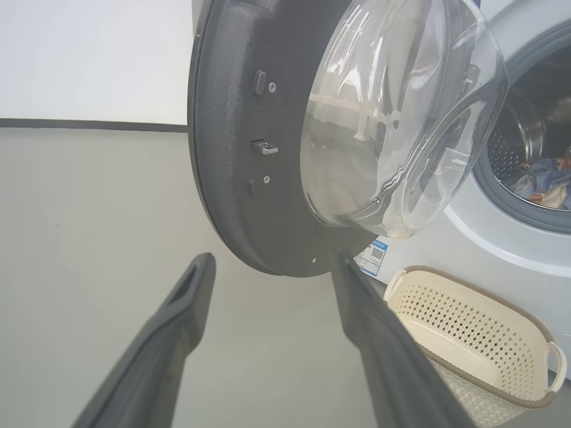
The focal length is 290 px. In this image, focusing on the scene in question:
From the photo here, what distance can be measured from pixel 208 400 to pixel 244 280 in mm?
277

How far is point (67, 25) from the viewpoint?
45.74 inches

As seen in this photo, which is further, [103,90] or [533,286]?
[103,90]

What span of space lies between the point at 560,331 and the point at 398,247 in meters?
0.326

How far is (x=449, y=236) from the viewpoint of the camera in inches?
23.29

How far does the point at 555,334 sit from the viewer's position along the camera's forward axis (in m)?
0.537

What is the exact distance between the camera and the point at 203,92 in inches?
8.10

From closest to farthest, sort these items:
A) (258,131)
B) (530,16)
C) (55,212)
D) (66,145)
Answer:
1. (258,131)
2. (530,16)
3. (55,212)
4. (66,145)

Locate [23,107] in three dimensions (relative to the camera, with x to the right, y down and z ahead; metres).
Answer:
(-1.259, -0.510, 1.305)

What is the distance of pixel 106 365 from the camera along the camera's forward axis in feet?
1.645

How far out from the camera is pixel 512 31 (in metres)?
0.419

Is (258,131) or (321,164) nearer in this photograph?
(258,131)

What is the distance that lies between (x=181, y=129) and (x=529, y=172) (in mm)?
1412

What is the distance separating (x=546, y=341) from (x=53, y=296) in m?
0.978

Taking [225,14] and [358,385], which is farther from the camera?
[358,385]

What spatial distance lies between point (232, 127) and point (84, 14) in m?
1.472

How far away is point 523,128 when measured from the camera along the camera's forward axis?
2.274ft

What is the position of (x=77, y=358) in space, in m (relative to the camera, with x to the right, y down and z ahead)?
(-0.375, 0.262, 0.507)

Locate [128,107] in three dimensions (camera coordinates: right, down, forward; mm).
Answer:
(-766, -521, 1373)

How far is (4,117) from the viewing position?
4.321 ft

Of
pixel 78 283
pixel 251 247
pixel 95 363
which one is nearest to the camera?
pixel 251 247

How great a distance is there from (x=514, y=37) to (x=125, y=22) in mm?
1410

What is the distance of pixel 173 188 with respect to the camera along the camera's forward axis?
1037 mm
